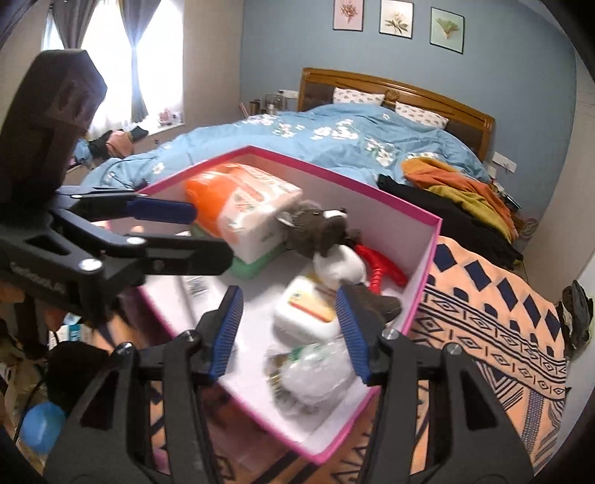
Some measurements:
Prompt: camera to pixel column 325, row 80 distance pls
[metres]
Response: It's 1.730 m away.

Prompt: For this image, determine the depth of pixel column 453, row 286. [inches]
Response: Maybe 10.6 in.

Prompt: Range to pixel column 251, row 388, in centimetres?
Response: It's 16.9 cm away.

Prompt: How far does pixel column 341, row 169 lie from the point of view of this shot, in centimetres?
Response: Roughly 71.6 cm.

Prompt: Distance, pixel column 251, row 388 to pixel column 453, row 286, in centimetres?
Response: It comes to 30.2 cm.

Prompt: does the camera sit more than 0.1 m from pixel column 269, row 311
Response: Yep

